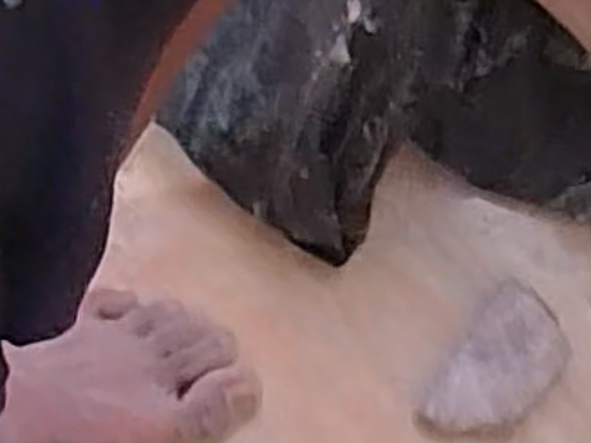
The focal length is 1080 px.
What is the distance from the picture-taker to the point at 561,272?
0.584 meters

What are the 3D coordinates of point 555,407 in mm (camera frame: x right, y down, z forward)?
(136, 97, 561)

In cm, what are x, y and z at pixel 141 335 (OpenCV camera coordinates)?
(-8.0, 6.0, 57.8)

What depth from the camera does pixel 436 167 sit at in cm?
60.4

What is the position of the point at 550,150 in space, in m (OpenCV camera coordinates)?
(0.134, -0.037, 0.563)

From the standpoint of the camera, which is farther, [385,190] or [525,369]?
[385,190]

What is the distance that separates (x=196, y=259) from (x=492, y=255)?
0.165m

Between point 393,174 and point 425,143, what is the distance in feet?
0.084

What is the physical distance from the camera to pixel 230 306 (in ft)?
1.975

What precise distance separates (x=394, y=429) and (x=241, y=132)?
7.13 inches

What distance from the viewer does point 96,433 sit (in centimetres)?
54.9

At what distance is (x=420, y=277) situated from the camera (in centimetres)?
59.6

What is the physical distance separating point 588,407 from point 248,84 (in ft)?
0.819

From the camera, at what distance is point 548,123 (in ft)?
1.818

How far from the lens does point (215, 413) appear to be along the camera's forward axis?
564 mm

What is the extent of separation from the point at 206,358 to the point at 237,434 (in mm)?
42

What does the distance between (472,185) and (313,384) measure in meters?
0.140

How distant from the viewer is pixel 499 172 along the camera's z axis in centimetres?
58.7

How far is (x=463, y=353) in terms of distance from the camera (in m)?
0.574
